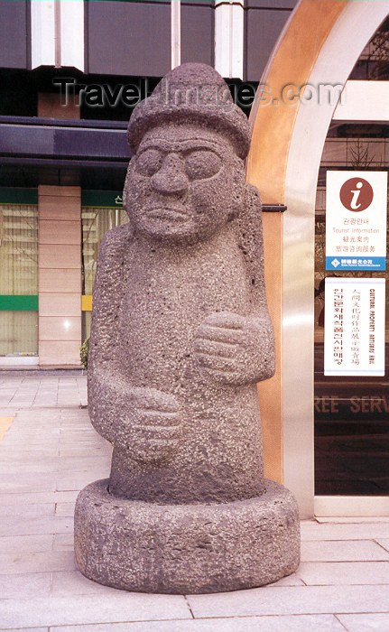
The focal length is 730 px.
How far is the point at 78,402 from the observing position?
39.9ft

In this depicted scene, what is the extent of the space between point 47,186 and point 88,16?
399cm

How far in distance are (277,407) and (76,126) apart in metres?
11.2

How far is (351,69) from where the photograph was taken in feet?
16.4

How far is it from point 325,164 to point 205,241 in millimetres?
1609

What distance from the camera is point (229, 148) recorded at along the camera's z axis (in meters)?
3.94

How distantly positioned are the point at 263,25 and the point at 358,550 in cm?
1291

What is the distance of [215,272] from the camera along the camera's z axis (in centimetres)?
384

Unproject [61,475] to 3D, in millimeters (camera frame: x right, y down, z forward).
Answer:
(-1225, 1470, 6715)

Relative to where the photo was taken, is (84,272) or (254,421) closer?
(254,421)

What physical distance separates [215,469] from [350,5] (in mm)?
3281

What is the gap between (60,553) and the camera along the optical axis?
4312 mm

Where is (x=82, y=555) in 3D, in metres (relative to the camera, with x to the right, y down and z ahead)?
(-0.58, 1.24, 3.78)

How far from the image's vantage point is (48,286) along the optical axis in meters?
17.4

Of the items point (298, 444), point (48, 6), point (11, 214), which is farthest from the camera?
point (11, 214)

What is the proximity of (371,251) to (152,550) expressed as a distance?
2.66m

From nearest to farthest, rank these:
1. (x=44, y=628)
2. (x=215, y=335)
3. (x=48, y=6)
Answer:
(x=44, y=628) → (x=215, y=335) → (x=48, y=6)

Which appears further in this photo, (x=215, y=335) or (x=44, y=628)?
(x=215, y=335)

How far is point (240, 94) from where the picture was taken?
14555mm

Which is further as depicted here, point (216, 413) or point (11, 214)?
point (11, 214)

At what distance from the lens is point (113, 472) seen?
3955 millimetres

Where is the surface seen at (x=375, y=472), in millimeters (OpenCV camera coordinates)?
(1272, 1103, 5125)

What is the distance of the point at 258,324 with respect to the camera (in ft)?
12.7
